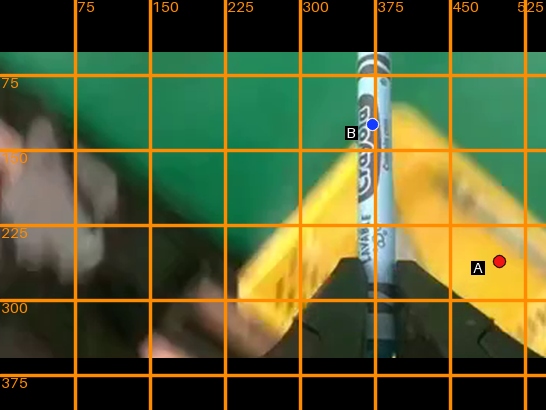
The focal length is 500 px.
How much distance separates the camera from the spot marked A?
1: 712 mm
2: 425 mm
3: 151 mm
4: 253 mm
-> 4
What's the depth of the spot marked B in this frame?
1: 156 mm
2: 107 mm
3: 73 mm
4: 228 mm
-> 2
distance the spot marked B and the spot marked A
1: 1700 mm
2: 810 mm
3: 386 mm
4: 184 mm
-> 4
